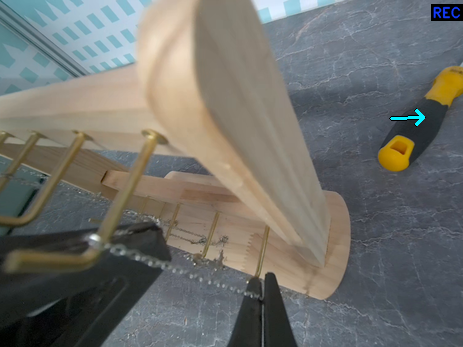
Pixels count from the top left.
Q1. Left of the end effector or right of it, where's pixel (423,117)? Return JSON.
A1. {"result": "right"}

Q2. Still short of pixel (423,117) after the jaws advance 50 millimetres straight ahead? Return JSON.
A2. {"result": true}

